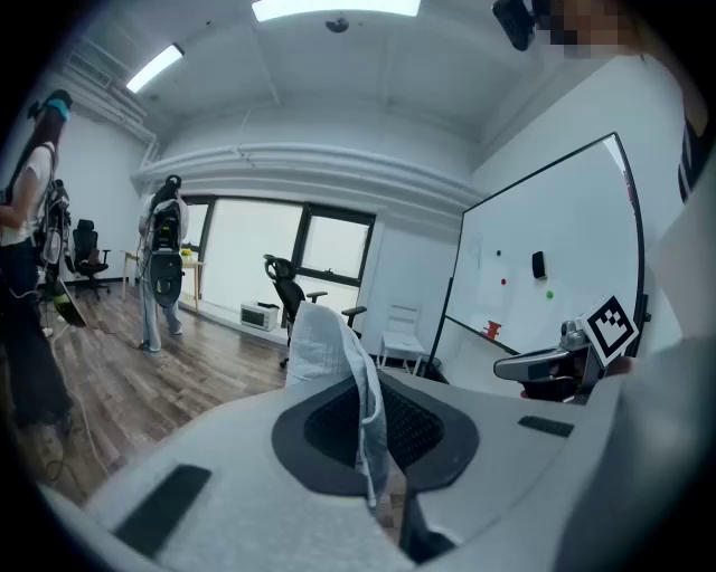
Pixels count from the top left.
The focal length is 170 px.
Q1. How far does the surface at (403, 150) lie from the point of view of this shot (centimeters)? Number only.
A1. 158.5

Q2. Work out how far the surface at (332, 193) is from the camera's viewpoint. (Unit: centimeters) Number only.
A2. 173.7

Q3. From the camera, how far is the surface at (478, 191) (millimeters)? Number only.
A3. 1257

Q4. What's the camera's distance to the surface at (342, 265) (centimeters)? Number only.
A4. 211.0

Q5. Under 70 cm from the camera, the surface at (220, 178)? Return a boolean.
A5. false

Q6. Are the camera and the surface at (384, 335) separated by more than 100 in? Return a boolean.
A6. false

